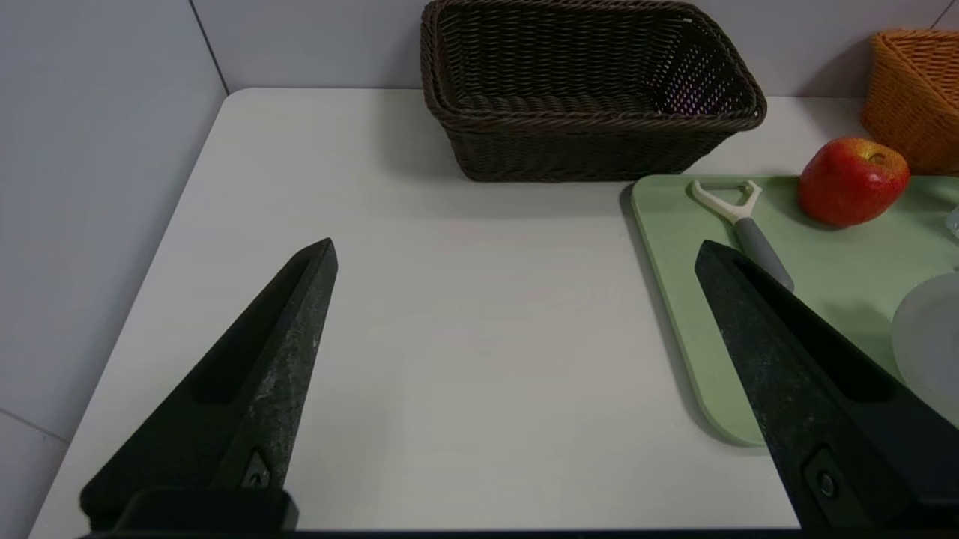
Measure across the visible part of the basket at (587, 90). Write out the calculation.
Actual span ≈ 29.3 cm
Edge pixels: (423, 90), (760, 90)
Apparent span = 760 - 423 = 337 px
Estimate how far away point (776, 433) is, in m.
0.091
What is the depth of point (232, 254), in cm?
41.6
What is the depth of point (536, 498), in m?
0.312
